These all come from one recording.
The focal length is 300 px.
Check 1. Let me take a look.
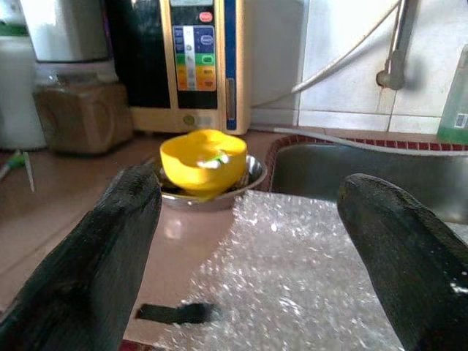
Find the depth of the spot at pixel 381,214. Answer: The depth is 3 in.
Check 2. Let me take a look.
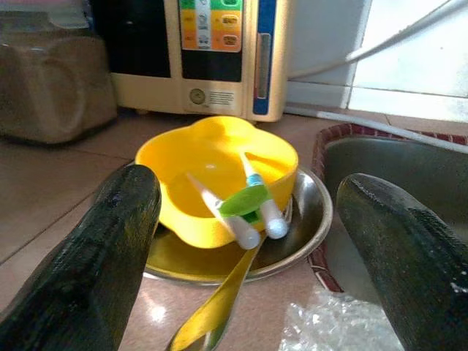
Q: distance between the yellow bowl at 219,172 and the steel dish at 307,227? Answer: Straight line: 3 in.
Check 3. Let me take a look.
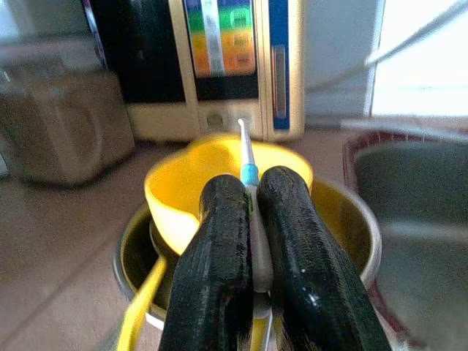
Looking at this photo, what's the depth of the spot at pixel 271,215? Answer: Depth: 3 in.
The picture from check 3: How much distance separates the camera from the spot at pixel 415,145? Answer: About 15 in from the camera.
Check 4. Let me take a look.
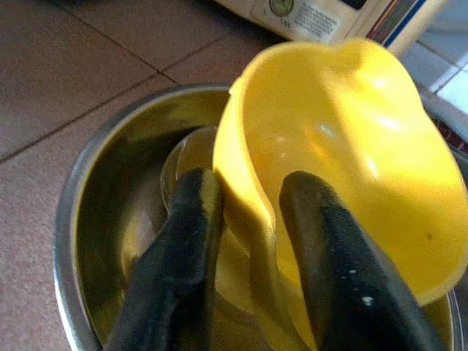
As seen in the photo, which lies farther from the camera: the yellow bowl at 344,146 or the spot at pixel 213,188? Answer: The yellow bowl at 344,146 is the more distant one.
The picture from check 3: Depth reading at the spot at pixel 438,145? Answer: Close to 15 in.
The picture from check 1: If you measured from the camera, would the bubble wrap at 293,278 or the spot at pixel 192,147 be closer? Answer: The bubble wrap at 293,278.
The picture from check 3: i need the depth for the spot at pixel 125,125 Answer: 14 in.
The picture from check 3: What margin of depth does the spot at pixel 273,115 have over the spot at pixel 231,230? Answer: 10 in behind.
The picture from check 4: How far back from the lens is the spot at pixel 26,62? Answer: About 6 in.
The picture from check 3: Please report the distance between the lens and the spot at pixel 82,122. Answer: Roughly 12 in from the viewpoint.
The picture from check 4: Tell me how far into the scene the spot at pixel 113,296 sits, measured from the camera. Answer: Close to 4 in.
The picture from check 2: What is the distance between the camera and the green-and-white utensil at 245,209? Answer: Maybe 6 in.
